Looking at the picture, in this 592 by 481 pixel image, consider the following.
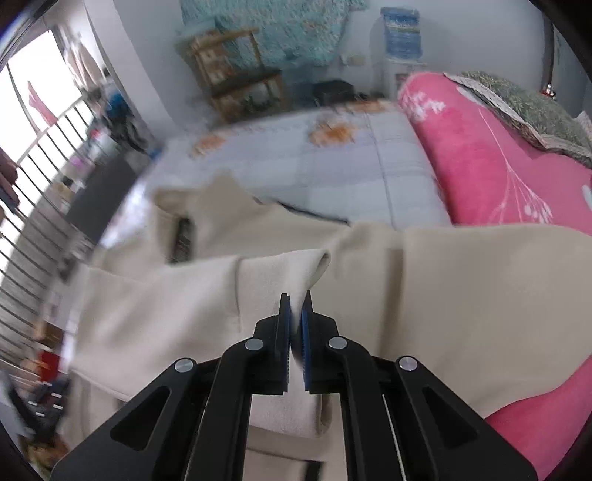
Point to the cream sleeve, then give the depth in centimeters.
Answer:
(444, 289), 14.2 centimeters

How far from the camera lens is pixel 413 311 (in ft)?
0.483

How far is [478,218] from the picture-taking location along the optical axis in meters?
0.193

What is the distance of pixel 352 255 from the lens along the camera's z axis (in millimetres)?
210

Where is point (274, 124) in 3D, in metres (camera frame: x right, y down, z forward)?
(-0.040, -0.254, 0.436)

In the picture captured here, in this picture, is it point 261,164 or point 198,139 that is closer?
point 261,164

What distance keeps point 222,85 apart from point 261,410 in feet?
4.864

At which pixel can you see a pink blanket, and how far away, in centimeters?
(481, 166), 20.8 centimeters

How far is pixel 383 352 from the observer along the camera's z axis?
0.505ft

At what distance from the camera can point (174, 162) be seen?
1.483 feet

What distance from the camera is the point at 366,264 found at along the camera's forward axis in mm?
200

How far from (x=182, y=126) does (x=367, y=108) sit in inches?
61.03

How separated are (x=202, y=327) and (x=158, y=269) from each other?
5.54 inches

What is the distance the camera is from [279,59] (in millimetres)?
1275

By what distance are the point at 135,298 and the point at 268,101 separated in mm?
1787

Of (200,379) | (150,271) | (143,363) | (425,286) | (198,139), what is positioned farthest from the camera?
(198,139)

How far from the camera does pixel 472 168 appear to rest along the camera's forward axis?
217 mm

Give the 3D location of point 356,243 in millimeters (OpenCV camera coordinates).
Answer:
(61, -1, 214)

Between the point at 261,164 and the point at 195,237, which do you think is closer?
the point at 195,237
